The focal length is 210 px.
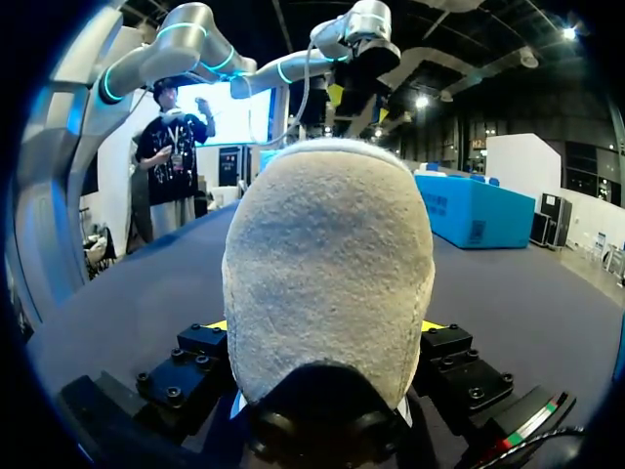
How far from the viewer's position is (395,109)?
5.843 meters

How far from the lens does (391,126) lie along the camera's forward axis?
617.6 cm

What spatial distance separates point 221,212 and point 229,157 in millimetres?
4559

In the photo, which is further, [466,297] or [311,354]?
[466,297]

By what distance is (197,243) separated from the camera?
32.7cm

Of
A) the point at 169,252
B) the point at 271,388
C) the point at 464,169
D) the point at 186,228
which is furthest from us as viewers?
the point at 464,169

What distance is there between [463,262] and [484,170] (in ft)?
20.241

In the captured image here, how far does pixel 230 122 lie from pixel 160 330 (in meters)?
1.930

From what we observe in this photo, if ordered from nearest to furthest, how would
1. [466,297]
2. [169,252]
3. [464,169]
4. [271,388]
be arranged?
[271,388], [466,297], [169,252], [464,169]

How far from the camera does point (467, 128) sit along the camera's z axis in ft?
15.500

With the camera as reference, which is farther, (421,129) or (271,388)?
(421,129)

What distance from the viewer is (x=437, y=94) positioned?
176.64 inches

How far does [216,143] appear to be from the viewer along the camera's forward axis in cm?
152.0

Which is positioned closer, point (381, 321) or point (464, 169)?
point (381, 321)

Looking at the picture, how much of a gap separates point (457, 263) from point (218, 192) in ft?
15.284

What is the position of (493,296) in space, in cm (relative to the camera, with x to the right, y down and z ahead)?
(21.0, 7.1, 18.7)

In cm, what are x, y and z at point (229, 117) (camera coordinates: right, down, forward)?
(-88.0, -111.2, 147.5)

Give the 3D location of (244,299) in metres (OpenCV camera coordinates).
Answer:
(-0.024, 0.017, 0.055)

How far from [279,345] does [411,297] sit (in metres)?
0.041

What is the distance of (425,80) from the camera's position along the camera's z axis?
406.6cm

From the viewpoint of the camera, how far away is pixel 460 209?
35.4 cm

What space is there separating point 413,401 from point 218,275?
240 millimetres

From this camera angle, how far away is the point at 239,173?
436.1 centimetres
